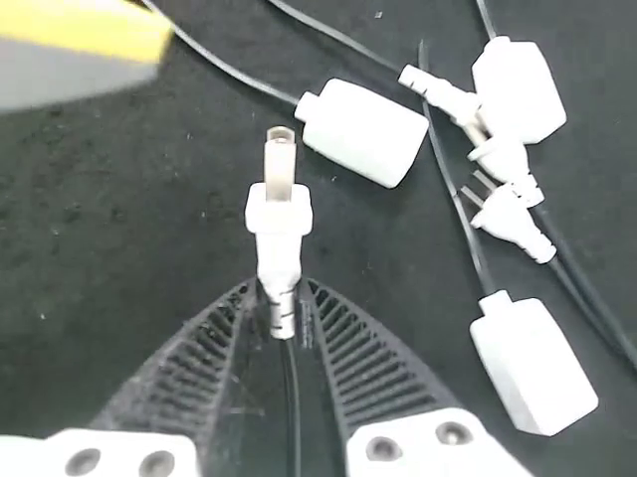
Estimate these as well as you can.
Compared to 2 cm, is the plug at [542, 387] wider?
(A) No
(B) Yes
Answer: B
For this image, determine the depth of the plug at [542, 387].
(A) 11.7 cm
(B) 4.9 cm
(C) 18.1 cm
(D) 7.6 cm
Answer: C
